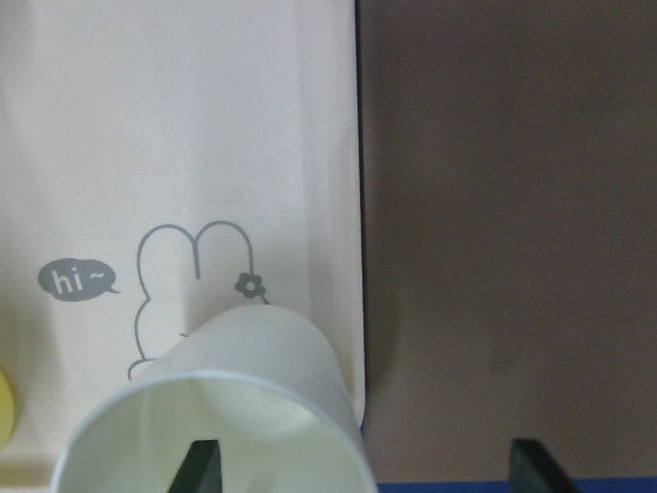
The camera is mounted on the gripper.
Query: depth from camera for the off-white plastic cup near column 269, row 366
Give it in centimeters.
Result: 12.9 centimeters.
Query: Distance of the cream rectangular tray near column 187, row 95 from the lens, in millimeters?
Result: 184 millimeters.
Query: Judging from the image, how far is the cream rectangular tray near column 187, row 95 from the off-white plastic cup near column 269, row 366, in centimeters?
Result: 10.2 centimeters.
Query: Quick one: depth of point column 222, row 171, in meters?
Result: 0.189 meters.
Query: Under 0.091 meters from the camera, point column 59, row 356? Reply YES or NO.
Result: NO.
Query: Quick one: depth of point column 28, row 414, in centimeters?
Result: 20.9 centimeters.
